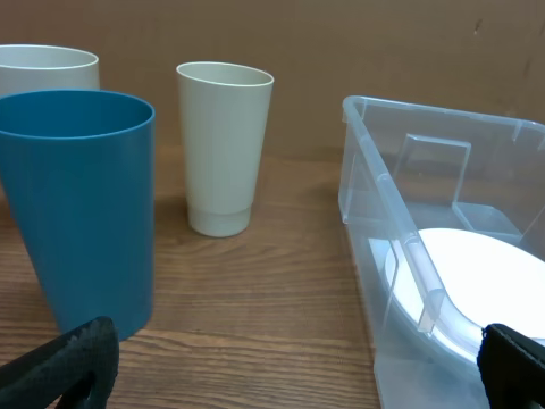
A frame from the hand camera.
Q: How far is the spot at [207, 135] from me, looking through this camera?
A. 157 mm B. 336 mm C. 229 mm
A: B.
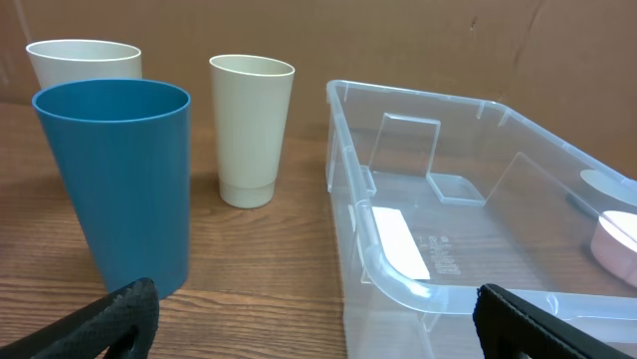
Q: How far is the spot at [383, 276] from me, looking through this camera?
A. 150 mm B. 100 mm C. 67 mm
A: A.
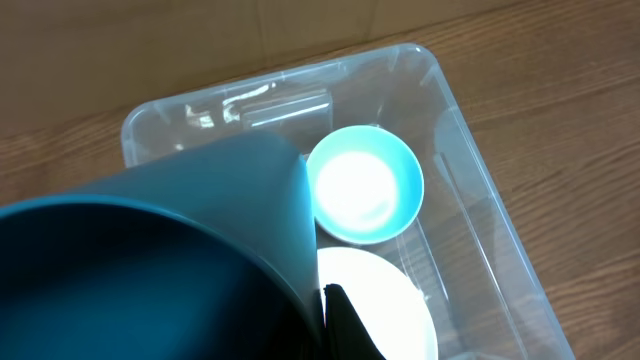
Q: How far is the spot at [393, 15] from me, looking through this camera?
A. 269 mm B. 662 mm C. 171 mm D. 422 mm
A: D.
